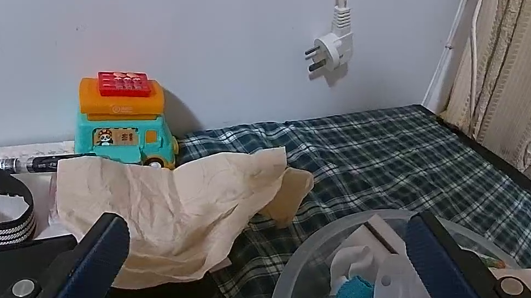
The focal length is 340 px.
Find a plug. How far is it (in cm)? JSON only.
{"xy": [329, 52], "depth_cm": 34.2}
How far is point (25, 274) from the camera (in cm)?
14.0
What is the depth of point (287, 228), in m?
0.238
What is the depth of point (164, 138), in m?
0.252
